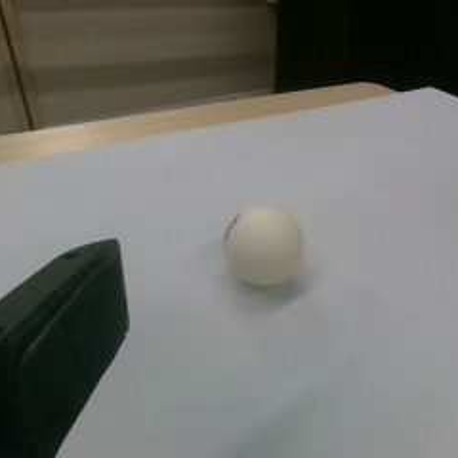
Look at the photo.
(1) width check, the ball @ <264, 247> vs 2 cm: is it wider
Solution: Yep.
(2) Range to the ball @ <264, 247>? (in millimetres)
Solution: 191 mm from the camera.
